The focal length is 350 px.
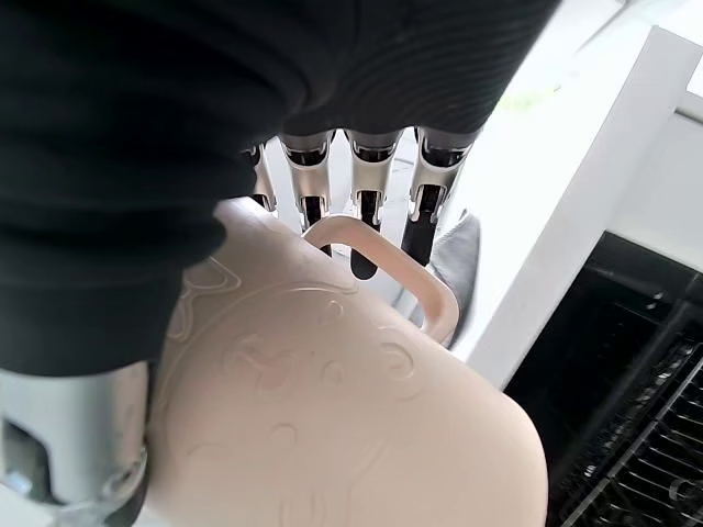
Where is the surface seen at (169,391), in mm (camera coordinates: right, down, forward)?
(-35, 23, 73)

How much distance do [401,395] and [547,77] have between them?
694 millimetres

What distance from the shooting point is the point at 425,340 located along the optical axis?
3.61 inches

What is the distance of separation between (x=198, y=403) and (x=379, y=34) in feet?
0.250

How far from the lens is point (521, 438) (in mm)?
90

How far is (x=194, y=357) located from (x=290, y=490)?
0.034 metres

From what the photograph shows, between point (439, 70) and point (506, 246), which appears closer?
point (439, 70)

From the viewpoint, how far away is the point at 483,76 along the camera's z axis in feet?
0.218

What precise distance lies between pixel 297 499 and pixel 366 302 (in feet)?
0.151

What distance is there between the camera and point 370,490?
0.074 metres

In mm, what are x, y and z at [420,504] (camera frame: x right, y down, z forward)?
(18, 49, 76)

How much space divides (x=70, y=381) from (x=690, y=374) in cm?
44.6

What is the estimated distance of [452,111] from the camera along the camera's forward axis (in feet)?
0.256

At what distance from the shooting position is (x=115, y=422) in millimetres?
60

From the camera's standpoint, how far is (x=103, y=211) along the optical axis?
46mm

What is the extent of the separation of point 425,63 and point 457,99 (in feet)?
0.050

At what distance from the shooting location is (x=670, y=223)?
0.905 ft

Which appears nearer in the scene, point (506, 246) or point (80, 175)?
point (80, 175)

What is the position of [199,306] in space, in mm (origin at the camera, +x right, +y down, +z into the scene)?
(-31, 6, 79)

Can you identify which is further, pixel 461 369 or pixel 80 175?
pixel 461 369

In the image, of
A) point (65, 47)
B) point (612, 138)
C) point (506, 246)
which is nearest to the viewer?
point (65, 47)

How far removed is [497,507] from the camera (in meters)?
0.081

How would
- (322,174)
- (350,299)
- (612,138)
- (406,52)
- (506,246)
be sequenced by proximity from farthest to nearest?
(506,246) > (612,138) > (322,174) > (350,299) > (406,52)
